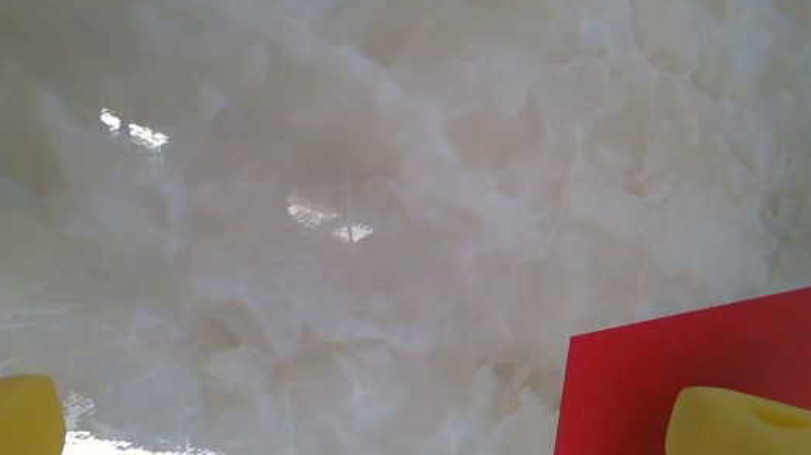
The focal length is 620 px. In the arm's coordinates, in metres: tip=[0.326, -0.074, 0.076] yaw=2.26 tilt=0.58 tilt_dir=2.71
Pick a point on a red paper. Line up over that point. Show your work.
Red paper: pixel (769, 346)
Going straight down, the gripper lands at: (231, 279)
Error right in the picture ≈ 0.245 m
Error up in the picture ≈ -0.076 m
Picture right, in the arm's axes = (cos(yaw), sin(yaw)) = (cos(2.26), sin(2.26)) = (-0.636, 0.772)
Picture up, in the arm's axes = (-sin(yaw), cos(yaw)) = (-0.772, -0.636)
Move = error right · picture right + error up · picture up = 0.245 · (-0.636, 0.772) + (-0.076) · (-0.772, -0.636) = (-0.097, 0.237) m
Goal = tip + move = (0.326, -0.074) + (-0.097, 0.237) = (0.229, 0.163) m
Length of the move = √((-0.097)² + 0.237²) = 0.256 m
Lined up to begin with (within 0.02 m)? 0.256 ≥ 0.02, so no
